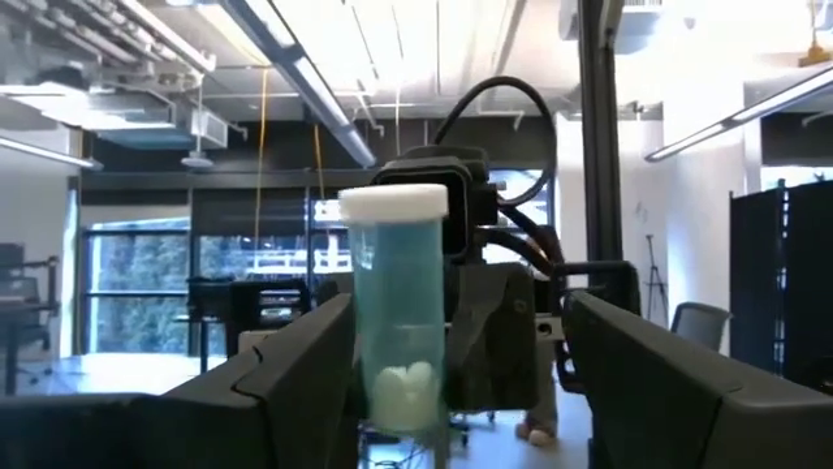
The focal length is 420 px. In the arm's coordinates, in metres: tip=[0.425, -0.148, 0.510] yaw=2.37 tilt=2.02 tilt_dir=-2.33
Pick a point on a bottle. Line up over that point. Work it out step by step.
Bottle: at (397, 312)
Going straight down, the gripper lands at: (458, 392)
Gap right in the picture ≈ -0.016 m
Gap up in the picture ≈ -0.010 m, ignoring height (the point only appears above the landing spot because of the viewpoint)
Picture right, in the arm's axes = (cos(yaw), sin(yaw)) = (cos(2.37), sin(2.37)) = (-0.717, 0.697)
Picture up, in the arm's axes = (-sin(yaw), cos(yaw)) = (-0.697, -0.717)
Move = gap right · picture right + gap up · picture up = -0.016 · (-0.717, 0.697) + (-0.010) · (-0.697, -0.717) = (0.018, -0.004) m
Target = tip + move = (0.425, -0.148) + (0.018, -0.004) = (0.443, -0.152) m
Length of the move = √(0.018² + (-0.004)²) = 0.018 m
Lined up to begin with (within 0.02 m)? 0.018 < 0.02, so yes
